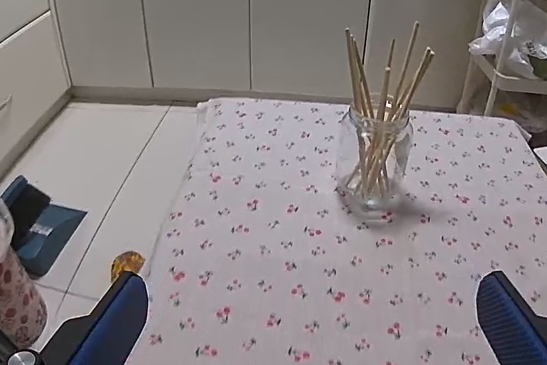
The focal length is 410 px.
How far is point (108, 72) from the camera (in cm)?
137.7
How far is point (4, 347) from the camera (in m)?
0.473
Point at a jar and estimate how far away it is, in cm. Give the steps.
Position in the image: (373, 149)
Edge pixels: (337, 149), (408, 157)
Apparent size = sqrt((408 - 337)**2 + (157 - 149)**2) = 71 px
Physical size ~ 8.3 cm
Distance from the camera = focal length * physical size / apparent size = 410 * 8.3 / 71 = 47.9 cm
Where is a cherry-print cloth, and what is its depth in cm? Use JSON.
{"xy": [311, 330], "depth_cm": 35.4}
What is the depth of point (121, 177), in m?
1.140
